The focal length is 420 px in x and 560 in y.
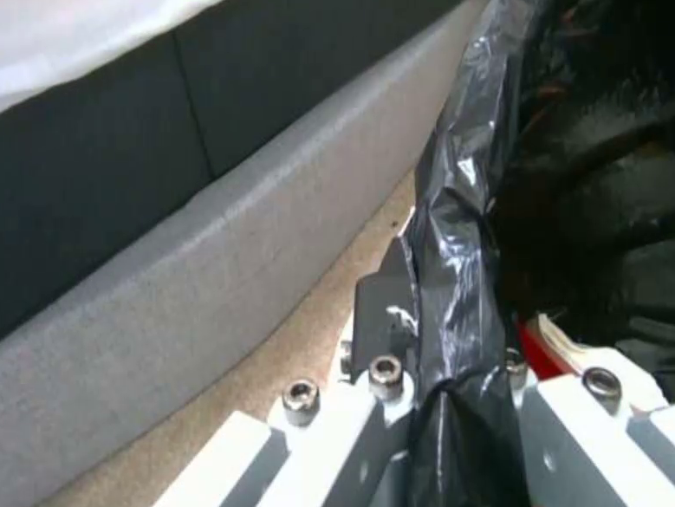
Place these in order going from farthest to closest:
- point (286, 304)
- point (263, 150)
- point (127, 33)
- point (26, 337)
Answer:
point (286, 304) > point (263, 150) > point (26, 337) > point (127, 33)

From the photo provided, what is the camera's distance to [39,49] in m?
0.275

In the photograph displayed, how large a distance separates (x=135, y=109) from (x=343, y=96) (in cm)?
25.0

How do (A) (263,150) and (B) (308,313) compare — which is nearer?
(A) (263,150)

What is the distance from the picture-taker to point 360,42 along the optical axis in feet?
1.668

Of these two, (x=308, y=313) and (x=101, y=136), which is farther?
(x=308, y=313)

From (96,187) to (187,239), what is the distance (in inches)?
3.63

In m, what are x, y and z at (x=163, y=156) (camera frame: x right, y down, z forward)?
(-0.161, -0.067, 0.399)

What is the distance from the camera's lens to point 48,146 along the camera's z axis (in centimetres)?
32.8

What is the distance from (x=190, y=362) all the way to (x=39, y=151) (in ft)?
0.795

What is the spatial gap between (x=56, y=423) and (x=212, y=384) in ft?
0.539

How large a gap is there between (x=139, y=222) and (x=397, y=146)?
0.378 m

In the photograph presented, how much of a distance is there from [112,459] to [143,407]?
0.062 metres

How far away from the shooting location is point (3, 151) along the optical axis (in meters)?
0.311

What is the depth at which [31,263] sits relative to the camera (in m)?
0.361

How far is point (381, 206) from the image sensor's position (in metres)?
0.687

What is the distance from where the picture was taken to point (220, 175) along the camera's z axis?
0.454 metres

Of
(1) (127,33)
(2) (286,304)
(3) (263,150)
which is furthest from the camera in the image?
(2) (286,304)

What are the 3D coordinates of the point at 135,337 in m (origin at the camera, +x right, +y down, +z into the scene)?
(-0.209, 0.065, 0.446)

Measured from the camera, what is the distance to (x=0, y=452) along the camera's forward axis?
0.418 meters

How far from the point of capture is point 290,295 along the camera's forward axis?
583 mm

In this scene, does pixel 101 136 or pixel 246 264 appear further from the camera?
pixel 246 264

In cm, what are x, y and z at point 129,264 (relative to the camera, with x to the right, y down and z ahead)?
(-20.0, 0.8, 41.5)
